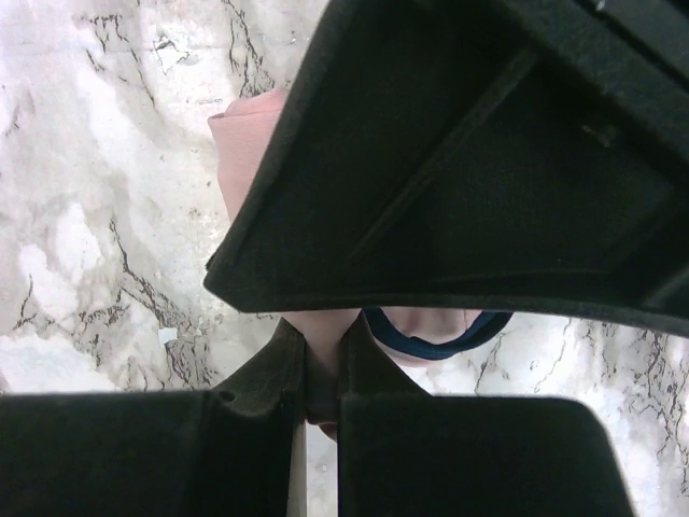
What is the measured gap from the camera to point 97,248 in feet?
0.469

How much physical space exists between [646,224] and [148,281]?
143mm

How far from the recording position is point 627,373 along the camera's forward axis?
0.169 m

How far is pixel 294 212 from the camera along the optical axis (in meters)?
0.079

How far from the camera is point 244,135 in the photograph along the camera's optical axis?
108 mm

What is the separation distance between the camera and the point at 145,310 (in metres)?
0.150

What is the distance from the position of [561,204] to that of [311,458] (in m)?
0.059

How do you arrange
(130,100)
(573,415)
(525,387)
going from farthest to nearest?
(525,387), (130,100), (573,415)

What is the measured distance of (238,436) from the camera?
0.042 m

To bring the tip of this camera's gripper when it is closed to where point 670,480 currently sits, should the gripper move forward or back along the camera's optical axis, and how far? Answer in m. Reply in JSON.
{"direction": "forward", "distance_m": 0.036}

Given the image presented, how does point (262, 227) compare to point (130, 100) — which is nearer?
point (262, 227)

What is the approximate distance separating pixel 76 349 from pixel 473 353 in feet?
0.482

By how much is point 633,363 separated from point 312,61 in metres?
0.176

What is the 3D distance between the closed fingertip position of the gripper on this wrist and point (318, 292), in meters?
0.062

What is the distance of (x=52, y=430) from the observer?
32 mm

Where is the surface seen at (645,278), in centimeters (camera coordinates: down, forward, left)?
(0.3, 6.6, -4.7)

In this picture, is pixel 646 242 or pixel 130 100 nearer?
pixel 646 242

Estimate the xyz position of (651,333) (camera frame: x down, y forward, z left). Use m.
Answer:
(0.029, 0.165, -0.120)

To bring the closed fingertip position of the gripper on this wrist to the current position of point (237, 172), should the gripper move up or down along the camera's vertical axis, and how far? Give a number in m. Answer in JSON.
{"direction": "up", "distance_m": 0.043}

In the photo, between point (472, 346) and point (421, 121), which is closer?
point (421, 121)

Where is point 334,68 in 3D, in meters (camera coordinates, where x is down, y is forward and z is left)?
(-0.028, 0.062, 0.002)

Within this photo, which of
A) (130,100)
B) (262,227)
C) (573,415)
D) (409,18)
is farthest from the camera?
(130,100)

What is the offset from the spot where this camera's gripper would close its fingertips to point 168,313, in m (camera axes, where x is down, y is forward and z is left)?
(-0.001, 0.001, 0.058)

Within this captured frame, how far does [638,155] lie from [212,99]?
11.7 cm

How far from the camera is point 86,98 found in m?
0.131

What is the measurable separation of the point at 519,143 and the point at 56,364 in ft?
0.553

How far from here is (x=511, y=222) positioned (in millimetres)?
73
